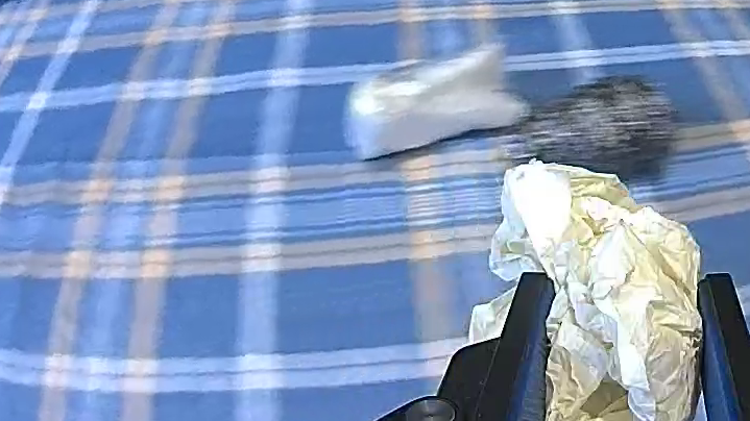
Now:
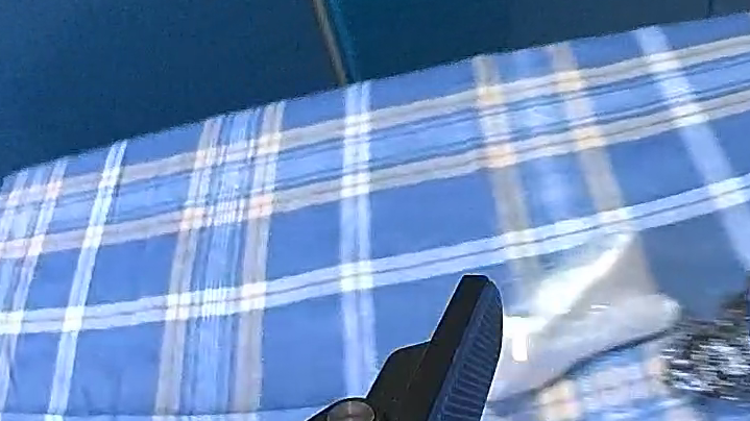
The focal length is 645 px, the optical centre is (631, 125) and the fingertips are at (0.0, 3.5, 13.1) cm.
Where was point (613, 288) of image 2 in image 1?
[471, 83]
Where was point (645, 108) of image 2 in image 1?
out of view
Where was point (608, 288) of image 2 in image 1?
[467, 82]
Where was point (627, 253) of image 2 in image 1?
[492, 58]
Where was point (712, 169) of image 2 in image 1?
[575, 42]
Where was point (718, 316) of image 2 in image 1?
[551, 102]
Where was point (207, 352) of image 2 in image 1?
[152, 122]
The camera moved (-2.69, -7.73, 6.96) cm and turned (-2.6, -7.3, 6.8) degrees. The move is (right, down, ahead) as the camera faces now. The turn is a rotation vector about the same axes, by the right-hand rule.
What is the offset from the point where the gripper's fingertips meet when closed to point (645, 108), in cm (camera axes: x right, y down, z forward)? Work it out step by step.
Same point in image 1: out of view, so can't triangulate
Estimated depth ≈ 29.8 cm
Right of the camera = (x - centre x) × depth / focal length = (645 - 631) × 29.8 / 645 = 0.6 cm
Down from the camera = (y - centre y) × depth / focal length = (108 - 125) × 29.8 / 645 = -0.8 cm
From the fingertips = (right, down, depth) - fingertips = (0.6, -0.8, 29.8) - (0.0, 3.5, 13.1) = (0.6, -4.3, 16.7) cm
Is that point where the fingertips would close? no
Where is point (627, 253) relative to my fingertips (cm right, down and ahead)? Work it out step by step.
Same point in image 1: (492, 58)
Lens distortion: small
With the camera's turn undone = (492, 58) rotated by (2.6, 7.3, -6.8) degrees = (567, 42)
Shift in y = 42 - 253 = -211 px
Pixels from centre = 42 - 125 = -83 px
Depth = (focal length × move down - pixels from centre × move ahead) / shift = (645 × (-7.73) - (-83) × 6.96) / (-211) = (-4985.85 - (-577.68)) / (-211) = -4408.17 / (-211) = 20.9 cm
Right of the camera = (x - centre x) × depth / focal length = (627 - 631) × 20.9 / 645 = -0.1 cm
Down from the camera = (y - centre y) × depth / focal length = (253 - 125) × 20.9 / 645 = 4.1 cm
From the fingertips = (right, down, depth) - fingertips = (-0.1, 4.1, 20.9) - (0.0, 3.5, 13.1) = (-0.1, 0.6, 7.8) cm
Is that point where the fingertips would close? no
